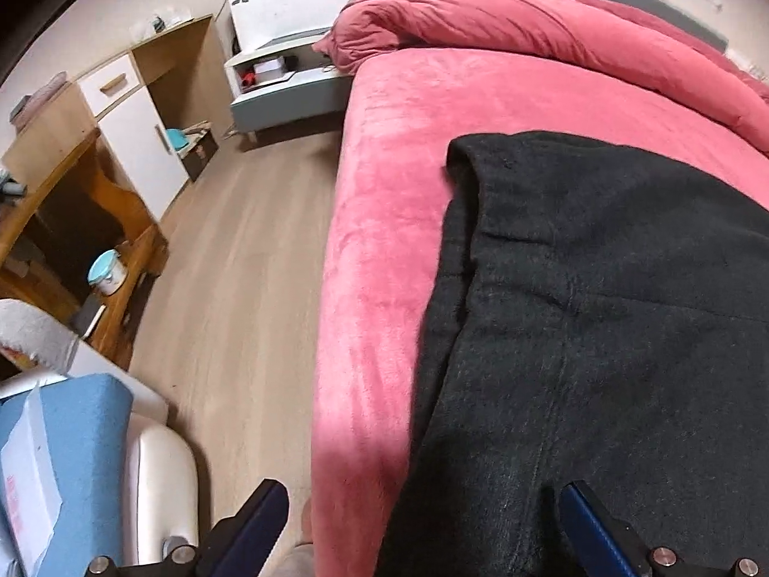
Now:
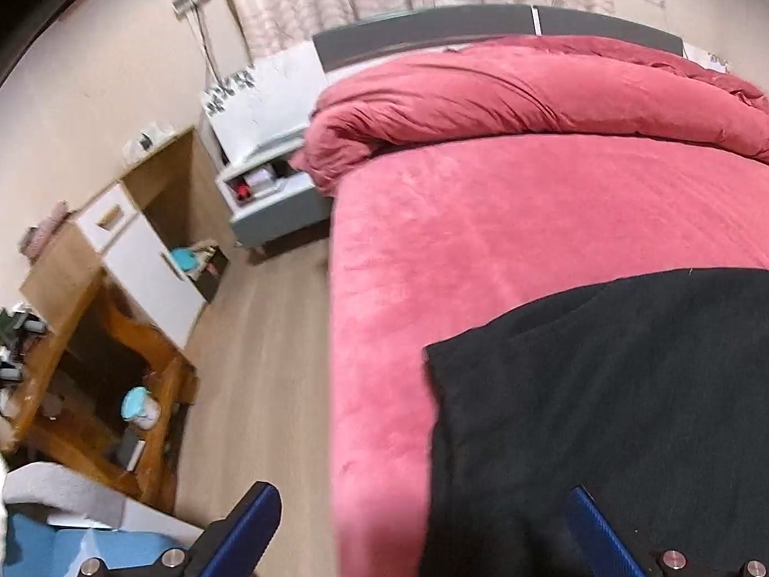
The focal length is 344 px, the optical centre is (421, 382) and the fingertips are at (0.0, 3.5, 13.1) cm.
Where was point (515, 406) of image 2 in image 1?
[538, 183]
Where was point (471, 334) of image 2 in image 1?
[497, 135]
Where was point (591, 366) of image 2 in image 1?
[603, 180]
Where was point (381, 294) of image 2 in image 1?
[403, 121]
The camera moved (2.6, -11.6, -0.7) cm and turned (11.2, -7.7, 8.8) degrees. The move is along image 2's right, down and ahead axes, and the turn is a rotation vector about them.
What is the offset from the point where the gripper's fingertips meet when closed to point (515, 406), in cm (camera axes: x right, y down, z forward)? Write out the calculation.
Match in image 1: (538, 183)
Lens distortion: too large to triangulate
Depth by eye ≈ 19.9 cm
Right of the camera ≈ 5.6 cm
Down from the camera ≈ 1.4 cm
Offset = (right, down, depth) - fingertips = (5.6, 1.4, 19.9) - (0.0, 3.5, 13.1) = (5.6, -2.1, 6.8) cm
If I closed now, would that point be between the fingertips? no
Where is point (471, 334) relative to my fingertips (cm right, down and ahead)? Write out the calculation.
Match in image 1: (497, 135)
Lens distortion: too large to triangulate
Depth by eye ≈ 23.0 cm
Right of the camera = (x - centre x) × depth / focal length = (471 - 421) × 23.0 / 344 = 3.3 cm
Down from the camera = (y - centre y) × depth / focal length = (334 - 382) × 23.0 / 344 = -3.2 cm
Offset = (right, down, depth) - fingertips = (3.3, -3.2, 23.0) - (0.0, 3.5, 13.1) = (3.3, -6.7, 9.9) cm
If I closed now, would that point be between the fingertips? no
